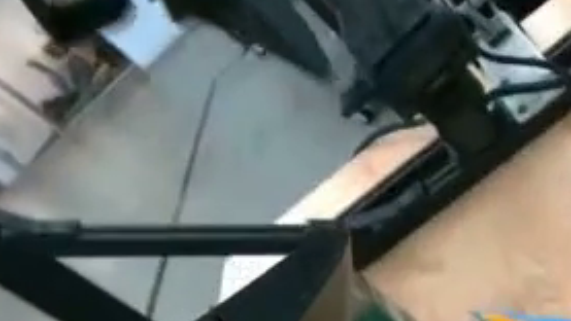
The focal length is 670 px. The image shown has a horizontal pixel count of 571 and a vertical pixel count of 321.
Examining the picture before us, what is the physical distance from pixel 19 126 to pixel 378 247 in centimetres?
471.2

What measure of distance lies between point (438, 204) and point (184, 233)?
0.217 metres

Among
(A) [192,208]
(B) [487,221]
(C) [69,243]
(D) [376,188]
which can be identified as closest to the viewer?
(B) [487,221]

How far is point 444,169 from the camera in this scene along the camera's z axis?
56.9 cm

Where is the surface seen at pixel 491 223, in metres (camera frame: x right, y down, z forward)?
(0.162, 0.049, 0.503)

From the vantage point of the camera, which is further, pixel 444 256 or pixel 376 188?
pixel 376 188

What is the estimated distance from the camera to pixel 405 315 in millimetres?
468

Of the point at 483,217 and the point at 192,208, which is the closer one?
the point at 483,217

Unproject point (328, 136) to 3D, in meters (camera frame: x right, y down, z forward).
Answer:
(0.199, -0.104, 2.918)

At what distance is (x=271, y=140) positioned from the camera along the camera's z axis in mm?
3420

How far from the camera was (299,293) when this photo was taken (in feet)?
0.265

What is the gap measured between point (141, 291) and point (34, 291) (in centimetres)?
288.8

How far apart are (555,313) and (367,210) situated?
249mm

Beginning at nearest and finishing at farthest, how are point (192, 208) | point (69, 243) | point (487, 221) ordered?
point (487, 221), point (69, 243), point (192, 208)

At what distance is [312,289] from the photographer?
0.266ft

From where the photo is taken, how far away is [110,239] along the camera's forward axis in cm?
58.7

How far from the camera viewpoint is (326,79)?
221mm

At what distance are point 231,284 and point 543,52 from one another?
1.358 ft

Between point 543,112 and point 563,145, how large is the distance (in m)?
0.037

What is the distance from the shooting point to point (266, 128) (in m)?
3.564

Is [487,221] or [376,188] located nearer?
[487,221]

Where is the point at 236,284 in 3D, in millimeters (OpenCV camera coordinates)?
(-50, 135, 749)

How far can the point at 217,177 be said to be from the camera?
3.616 m
